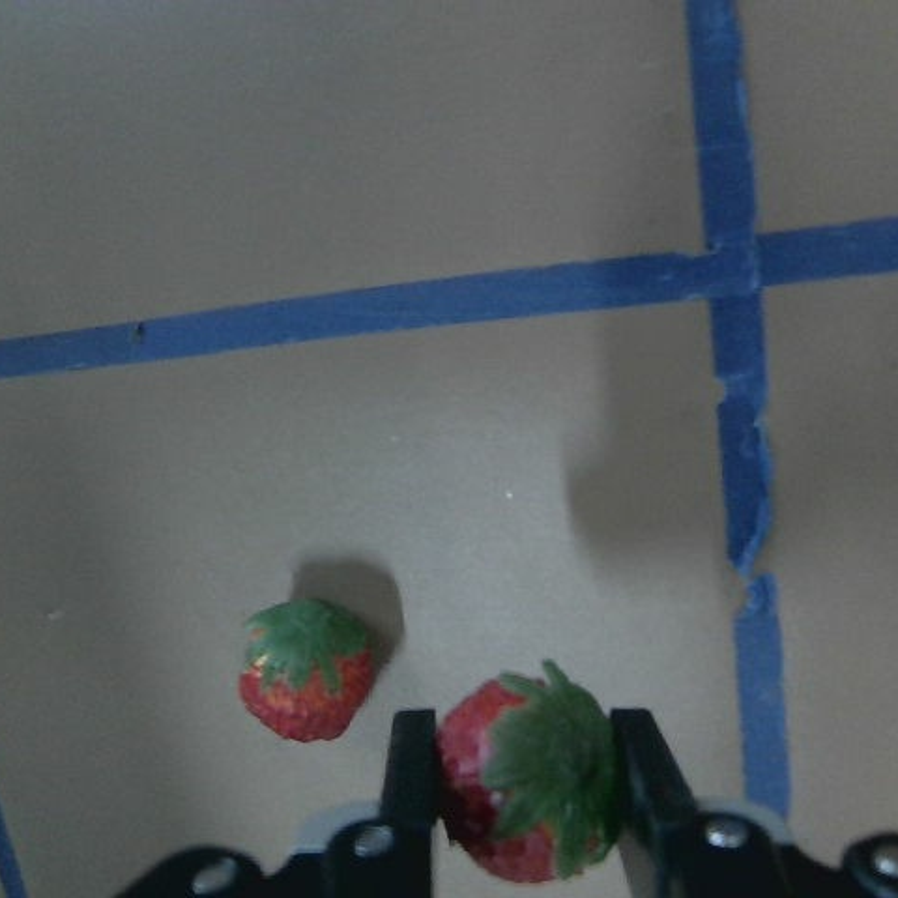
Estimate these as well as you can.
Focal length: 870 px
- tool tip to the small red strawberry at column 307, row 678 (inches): 2
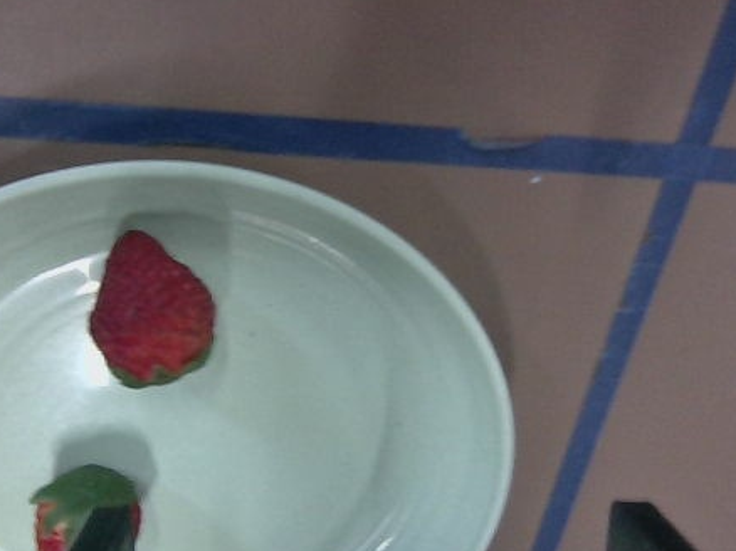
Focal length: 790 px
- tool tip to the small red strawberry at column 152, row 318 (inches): 3
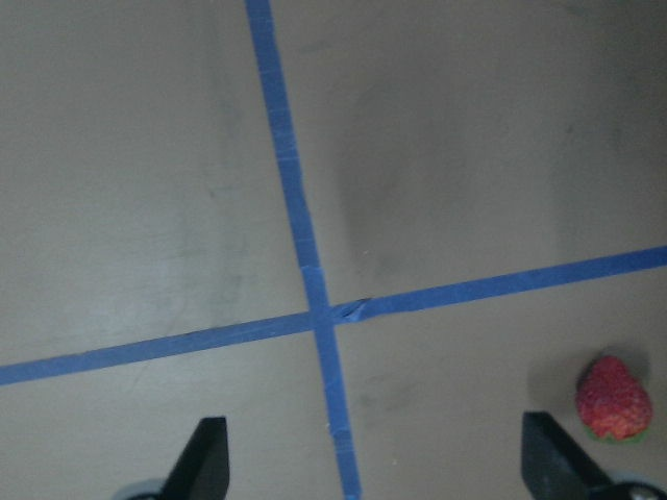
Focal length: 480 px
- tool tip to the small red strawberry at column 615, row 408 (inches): 5
